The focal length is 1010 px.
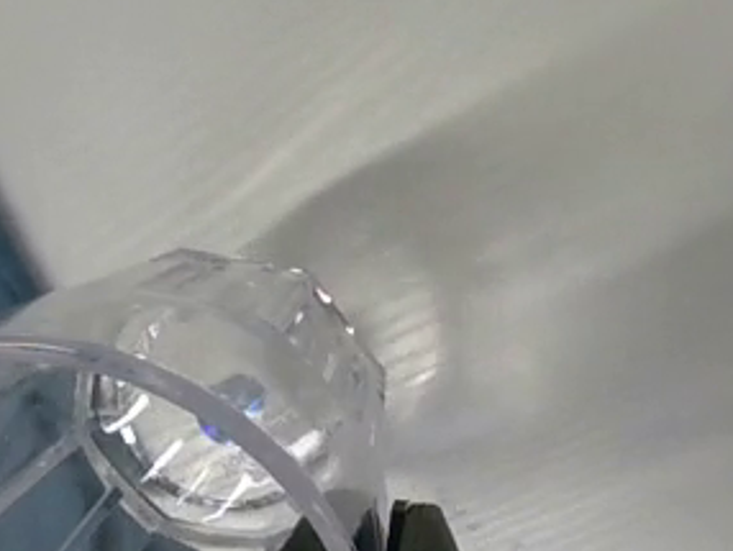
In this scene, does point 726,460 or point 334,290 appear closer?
point 726,460

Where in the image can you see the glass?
[65, 511]

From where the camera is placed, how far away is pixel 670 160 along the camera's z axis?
209 mm

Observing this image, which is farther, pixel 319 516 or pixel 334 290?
pixel 334 290

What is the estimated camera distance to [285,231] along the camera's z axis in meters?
0.237

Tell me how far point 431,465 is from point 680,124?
0.093 meters

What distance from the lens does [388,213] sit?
9.01 inches

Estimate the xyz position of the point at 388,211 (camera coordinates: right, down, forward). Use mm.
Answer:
(5, -14, 229)

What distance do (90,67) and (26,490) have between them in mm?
109

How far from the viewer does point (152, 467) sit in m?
0.207

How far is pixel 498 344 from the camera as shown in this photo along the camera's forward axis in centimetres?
22.4

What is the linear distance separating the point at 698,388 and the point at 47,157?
0.163 meters

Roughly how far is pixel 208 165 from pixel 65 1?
52mm

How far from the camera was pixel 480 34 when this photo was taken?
0.717ft

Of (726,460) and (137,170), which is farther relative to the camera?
(137,170)

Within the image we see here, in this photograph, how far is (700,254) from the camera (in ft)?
0.684

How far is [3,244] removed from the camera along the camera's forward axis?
0.258m

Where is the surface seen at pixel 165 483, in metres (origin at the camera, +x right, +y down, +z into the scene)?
(-0.042, 0.044, 0.209)
